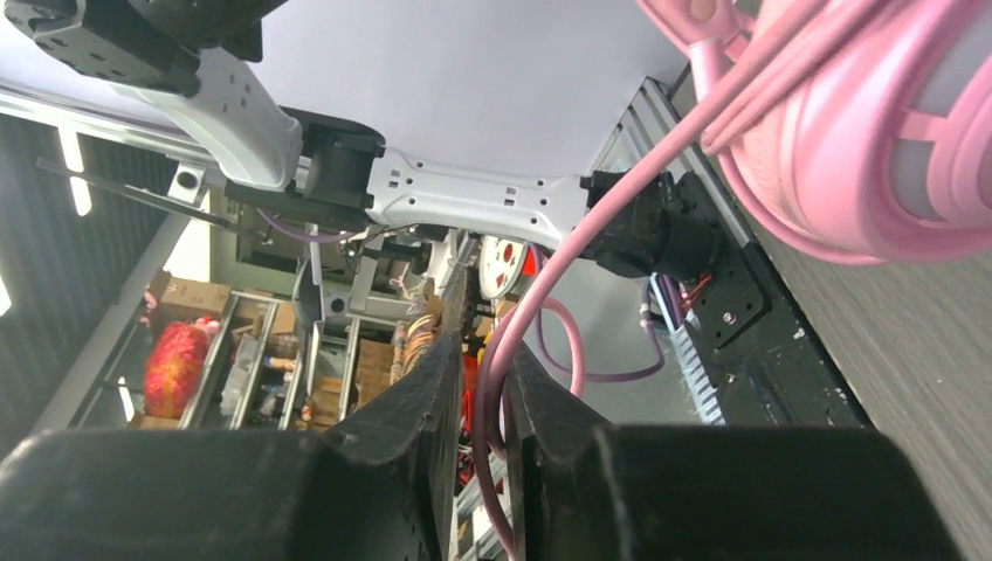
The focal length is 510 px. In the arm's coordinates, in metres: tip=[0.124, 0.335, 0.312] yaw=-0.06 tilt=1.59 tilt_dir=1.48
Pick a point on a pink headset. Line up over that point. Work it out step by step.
Pink headset: pixel (889, 118)
Where the gripper would land: right of the picture
Gap right in the picture ~ 0.098 m, ignoring height (the point only appears left of the landing spot because of the viewpoint)
Gap up in the picture ~ 0.008 m
Picture right, in the arm's axes = (cos(yaw), sin(yaw)) = (cos(-0.06), sin(-0.06)) = (0.998, -0.060)
Picture up, in the arm's axes = (-sin(yaw), cos(yaw)) = (0.060, 0.998)
Move = gap right * picture right + gap up * picture up = 0.098 * (0.998, -0.060) + 0.008 * (0.060, 0.998) = (0.098, 0.002) m
New position = tip + move = (0.124, 0.335) + (0.098, 0.002) = (0.222, 0.337) m
Distance to move = sqrt(0.098**2 + 0.002**2) = 0.098 m
Lined up to begin with (within 0.02 m)? 0.098 >= 0.02, so no
